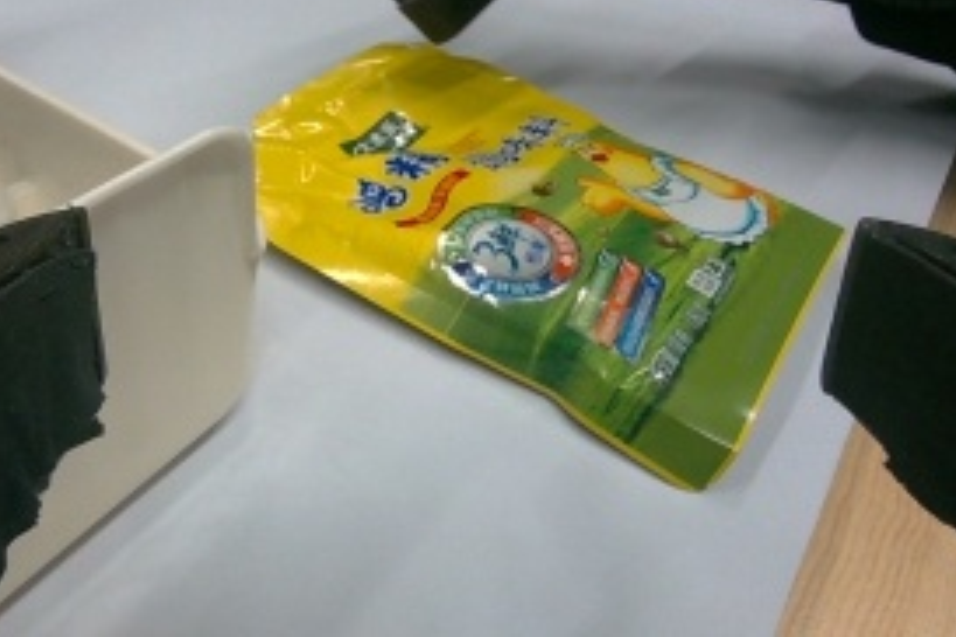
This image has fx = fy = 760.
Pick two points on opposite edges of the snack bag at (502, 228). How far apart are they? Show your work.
Physical size ~ 19.3 cm
Endpoints: (266, 110), (777, 365)
Apparent size = sqrt((777 - 266)**2 + (365 - 110)**2) = 571 px
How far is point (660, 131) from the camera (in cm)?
34.1
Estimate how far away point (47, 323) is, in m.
0.077
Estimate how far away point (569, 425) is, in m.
0.205
